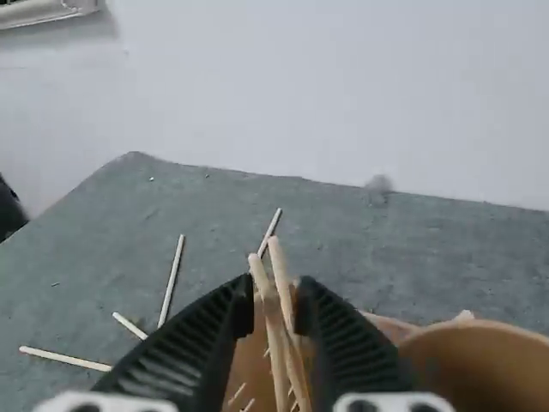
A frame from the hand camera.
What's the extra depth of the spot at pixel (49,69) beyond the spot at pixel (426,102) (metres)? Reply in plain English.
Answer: Around 0.250 m, I think.
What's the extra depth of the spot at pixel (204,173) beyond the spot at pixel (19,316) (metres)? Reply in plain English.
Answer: Around 0.148 m, I think.
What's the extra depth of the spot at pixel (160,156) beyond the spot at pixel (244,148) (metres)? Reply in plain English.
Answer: Around 0.107 m, I think.
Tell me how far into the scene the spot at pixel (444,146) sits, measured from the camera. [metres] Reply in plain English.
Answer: It's 0.431 m away.
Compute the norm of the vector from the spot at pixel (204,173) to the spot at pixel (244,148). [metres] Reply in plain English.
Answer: Somewhere around 0.072 m.
